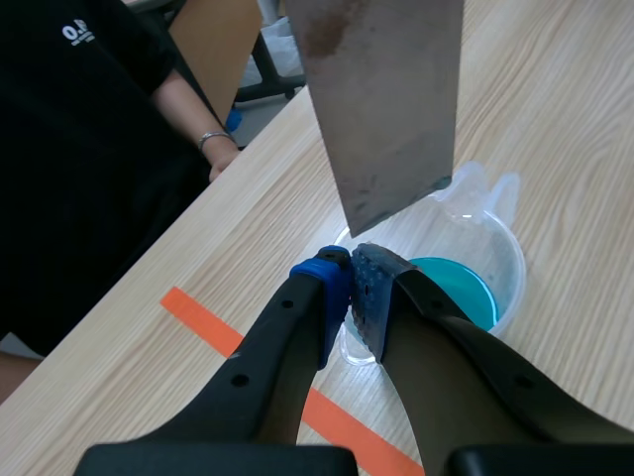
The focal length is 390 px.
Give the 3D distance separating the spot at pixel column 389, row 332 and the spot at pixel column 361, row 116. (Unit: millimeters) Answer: 58 millimeters
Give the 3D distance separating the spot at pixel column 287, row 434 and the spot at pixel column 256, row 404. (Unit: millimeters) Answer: 23 millimeters
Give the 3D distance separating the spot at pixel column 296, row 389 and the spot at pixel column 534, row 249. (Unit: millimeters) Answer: 240 millimeters
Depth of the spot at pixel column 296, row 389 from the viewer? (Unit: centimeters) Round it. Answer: 9 centimeters
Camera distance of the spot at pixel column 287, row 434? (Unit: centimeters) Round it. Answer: 8 centimeters
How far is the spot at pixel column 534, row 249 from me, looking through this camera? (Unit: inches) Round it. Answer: 11 inches
